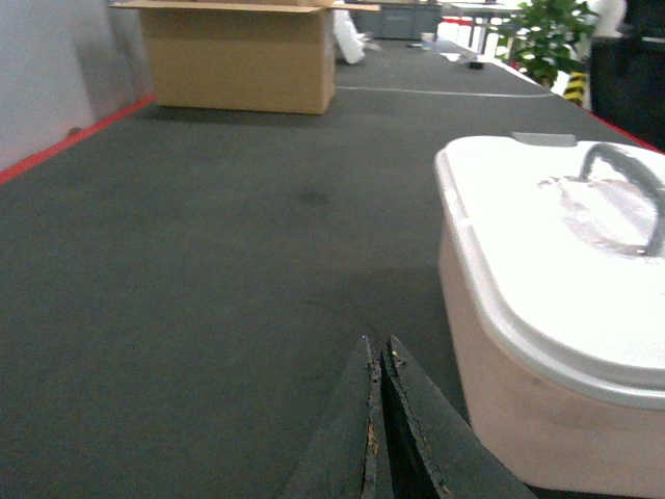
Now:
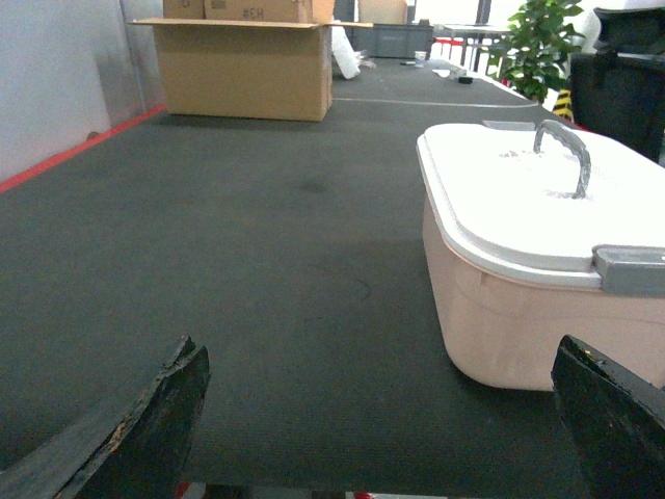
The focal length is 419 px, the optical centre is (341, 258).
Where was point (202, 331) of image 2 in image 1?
[178, 395]
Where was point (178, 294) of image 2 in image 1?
[153, 343]
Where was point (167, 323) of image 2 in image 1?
[138, 385]
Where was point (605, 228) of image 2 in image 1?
out of view
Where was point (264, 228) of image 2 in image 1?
[257, 251]
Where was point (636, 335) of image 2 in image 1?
out of view
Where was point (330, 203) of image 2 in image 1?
[332, 217]
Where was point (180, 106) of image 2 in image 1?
[170, 98]
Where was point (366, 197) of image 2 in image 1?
[372, 209]
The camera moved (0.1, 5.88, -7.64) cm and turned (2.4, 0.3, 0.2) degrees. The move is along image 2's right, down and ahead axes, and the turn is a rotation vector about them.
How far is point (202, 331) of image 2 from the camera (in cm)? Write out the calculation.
Match in image 1: (178, 395)
Lens distortion: small
Without the rotation = (178, 395) rotated by (-2.4, -0.3, -0.2) degrees = (174, 416)
Disparity in y = 416 - 331 = 85 px
Pixels from centre = 416 - 258 = 158 px
Depth = (focal length * move down - pixels from centre * move ahead) / disparity = (419 * 5.88 - 158 * (-7.64)) / 85 = (2463.72 - (-1207.12)) / 85 = 3670.84 / 85 = 43.2 cm
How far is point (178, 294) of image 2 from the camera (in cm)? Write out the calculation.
Match in image 1: (153, 343)
Lens distortion: small
Without the rotation = (153, 343) rotated by (-2.4, -0.3, -0.2) degrees = (149, 362)
Disparity in y = 362 - 294 = 68 px
Pixels from centre = 362 - 258 = 104 px
Depth = (focal length * move down - pixels from centre * move ahead) / disparity = (419 * 5.88 - 104 * (-7.64)) / 68 = (2463.72 - (-794.56)) / 68 = 3258.28 / 68 = 47.9 cm
